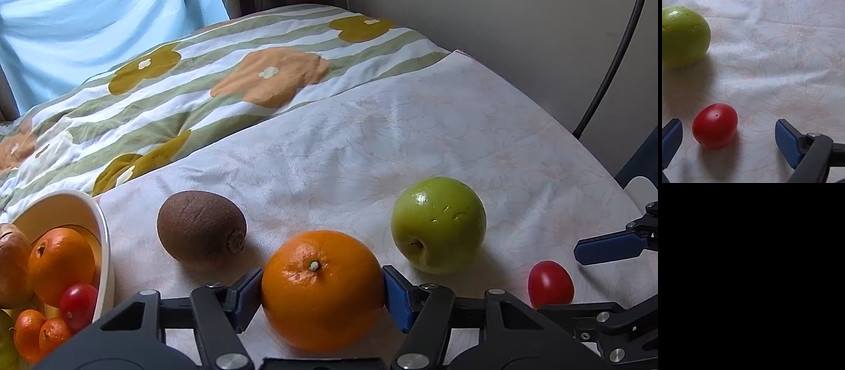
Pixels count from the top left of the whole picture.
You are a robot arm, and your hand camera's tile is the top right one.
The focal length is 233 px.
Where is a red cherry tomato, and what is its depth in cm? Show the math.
Pixel: (715, 125)
Endpoints: (699, 143), (734, 108)
Size in pixels = √((734 - 699)² + (143 - 108)²) = 49 px
Actual size ≈ 3.5 cm
Distance from the camera = focal length × actual size / size in pixels = 233 × 3.5 / 49 = 16.6 cm
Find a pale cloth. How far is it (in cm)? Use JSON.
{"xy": [786, 33], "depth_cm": 21.7}
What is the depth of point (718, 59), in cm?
21.1
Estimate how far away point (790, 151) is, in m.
0.11
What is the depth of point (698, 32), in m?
0.18
